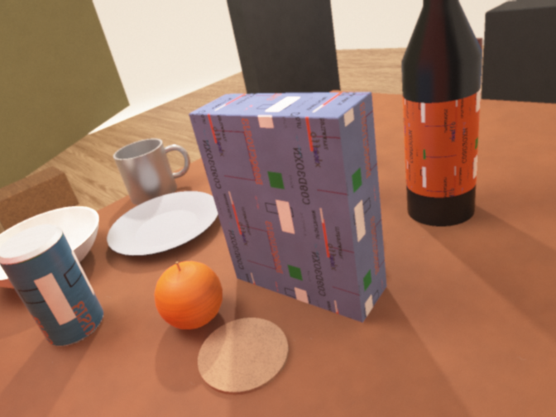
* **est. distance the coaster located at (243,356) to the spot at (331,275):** 110 millimetres
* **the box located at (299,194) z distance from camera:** 368 millimetres
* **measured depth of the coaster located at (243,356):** 391 millimetres
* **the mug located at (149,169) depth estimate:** 687 millimetres
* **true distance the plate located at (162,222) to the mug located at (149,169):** 105 millimetres
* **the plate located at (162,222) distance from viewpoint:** 640 millimetres
